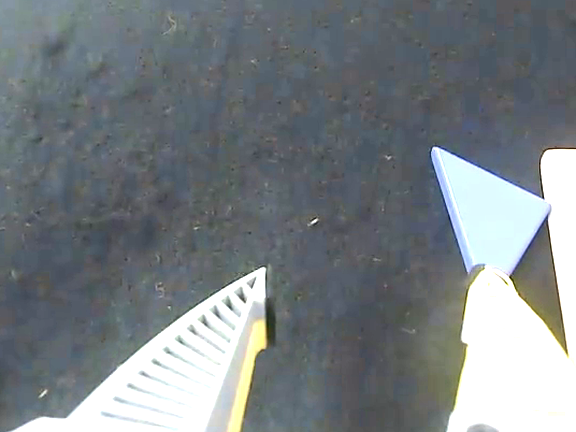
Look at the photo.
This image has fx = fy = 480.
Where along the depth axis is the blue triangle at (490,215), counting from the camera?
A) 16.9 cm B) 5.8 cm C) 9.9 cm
A) 16.9 cm

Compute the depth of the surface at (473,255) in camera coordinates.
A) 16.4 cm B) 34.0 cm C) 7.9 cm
A) 16.4 cm

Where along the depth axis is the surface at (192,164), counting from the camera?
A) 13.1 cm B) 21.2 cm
B) 21.2 cm

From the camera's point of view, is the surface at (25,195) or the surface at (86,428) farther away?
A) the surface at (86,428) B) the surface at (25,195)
B) the surface at (25,195)

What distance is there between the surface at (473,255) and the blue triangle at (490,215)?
1.7 cm

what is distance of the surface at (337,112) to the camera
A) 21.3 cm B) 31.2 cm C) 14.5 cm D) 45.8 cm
A) 21.3 cm

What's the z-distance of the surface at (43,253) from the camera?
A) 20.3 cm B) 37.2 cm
A) 20.3 cm

